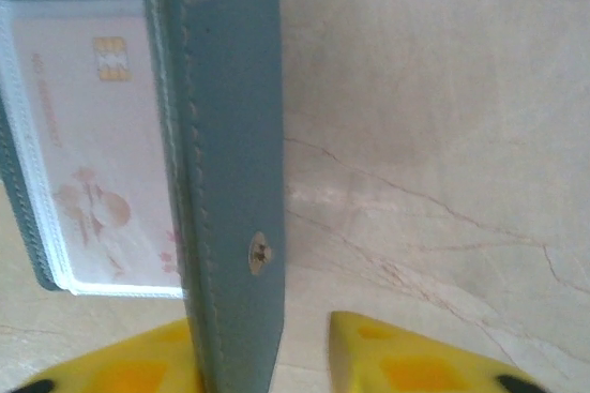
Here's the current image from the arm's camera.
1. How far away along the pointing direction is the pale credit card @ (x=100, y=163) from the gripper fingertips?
4.6 centimeters.
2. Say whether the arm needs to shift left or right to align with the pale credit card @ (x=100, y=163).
Left.
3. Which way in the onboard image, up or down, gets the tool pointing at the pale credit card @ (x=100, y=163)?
Up.
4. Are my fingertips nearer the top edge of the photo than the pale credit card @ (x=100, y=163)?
No.
